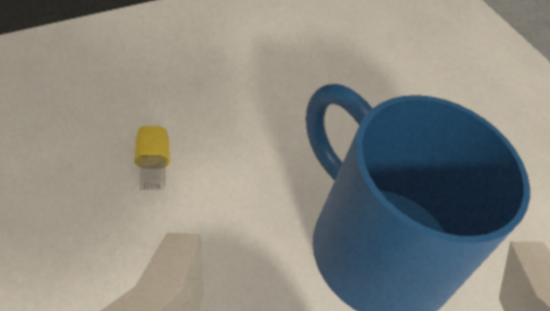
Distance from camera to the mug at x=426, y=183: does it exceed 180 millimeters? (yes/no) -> Yes.
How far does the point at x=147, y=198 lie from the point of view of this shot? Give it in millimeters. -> Roughly 306 millimeters.
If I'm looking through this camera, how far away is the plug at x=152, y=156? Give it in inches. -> Roughly 12.1 inches.
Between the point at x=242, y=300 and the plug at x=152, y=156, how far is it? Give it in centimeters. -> Roughly 8.4 centimeters.
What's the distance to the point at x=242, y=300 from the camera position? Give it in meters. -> Roughly 0.281 meters.
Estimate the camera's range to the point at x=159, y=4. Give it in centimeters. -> Roughly 39.8 centimeters.
